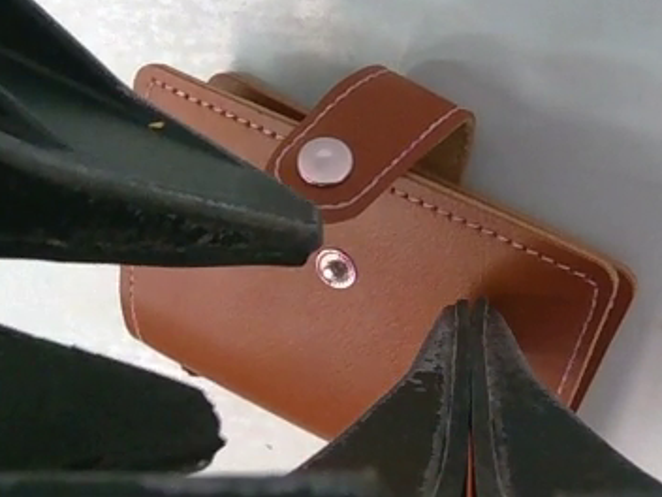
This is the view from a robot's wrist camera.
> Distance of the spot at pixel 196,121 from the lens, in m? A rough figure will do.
0.16 m
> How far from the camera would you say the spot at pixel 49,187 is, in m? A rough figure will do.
0.07 m
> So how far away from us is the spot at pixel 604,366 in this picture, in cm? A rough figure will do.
17 cm
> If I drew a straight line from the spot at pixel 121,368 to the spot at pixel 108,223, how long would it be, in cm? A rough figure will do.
5 cm
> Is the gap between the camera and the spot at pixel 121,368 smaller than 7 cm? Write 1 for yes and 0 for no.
0
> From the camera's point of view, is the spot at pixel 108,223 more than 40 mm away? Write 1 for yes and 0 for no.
1
